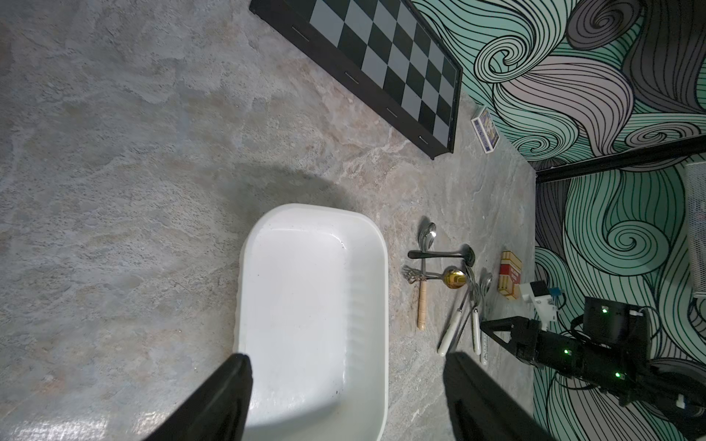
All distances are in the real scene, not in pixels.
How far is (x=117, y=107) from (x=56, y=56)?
1.80 inches

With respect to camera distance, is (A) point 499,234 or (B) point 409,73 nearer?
(B) point 409,73

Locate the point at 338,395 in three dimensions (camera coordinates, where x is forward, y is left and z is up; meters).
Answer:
(0.311, 0.013, -0.202)

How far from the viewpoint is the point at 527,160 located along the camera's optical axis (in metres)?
0.800

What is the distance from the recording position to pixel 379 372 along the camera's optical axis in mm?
296

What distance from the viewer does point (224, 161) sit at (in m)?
0.256

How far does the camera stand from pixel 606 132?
2.195 ft

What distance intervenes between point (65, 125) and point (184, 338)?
0.186 m

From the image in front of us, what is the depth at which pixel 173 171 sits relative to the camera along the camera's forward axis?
23.0cm

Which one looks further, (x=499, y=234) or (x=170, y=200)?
(x=499, y=234)

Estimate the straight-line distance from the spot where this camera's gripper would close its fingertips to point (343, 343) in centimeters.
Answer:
24.4

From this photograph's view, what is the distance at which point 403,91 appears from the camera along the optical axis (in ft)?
1.233

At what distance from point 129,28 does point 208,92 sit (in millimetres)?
71

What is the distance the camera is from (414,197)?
0.436 metres

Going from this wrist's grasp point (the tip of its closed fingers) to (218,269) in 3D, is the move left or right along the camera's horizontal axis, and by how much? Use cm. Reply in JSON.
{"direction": "left", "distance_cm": 12.9}

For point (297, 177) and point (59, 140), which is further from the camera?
point (297, 177)

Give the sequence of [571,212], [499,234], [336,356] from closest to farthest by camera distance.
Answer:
[336,356], [499,234], [571,212]

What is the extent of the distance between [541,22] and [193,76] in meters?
0.585

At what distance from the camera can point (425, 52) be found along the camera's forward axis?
417mm

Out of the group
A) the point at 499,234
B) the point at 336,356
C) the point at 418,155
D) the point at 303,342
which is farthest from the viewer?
the point at 499,234

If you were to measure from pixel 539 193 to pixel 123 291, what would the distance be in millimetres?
1107

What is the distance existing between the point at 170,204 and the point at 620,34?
30.18 inches

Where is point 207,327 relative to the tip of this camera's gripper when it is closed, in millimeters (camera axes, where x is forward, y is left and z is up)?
(141, 135, -42)

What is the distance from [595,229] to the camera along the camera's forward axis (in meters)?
0.755

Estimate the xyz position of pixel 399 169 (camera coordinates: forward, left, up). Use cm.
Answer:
(41.7, -8.5, 8.6)

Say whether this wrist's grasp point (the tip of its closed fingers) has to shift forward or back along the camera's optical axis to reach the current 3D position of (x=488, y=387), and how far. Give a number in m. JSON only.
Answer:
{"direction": "back", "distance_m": 0.022}

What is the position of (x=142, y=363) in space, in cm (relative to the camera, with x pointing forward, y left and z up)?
(20.6, 17.3, -10.9)
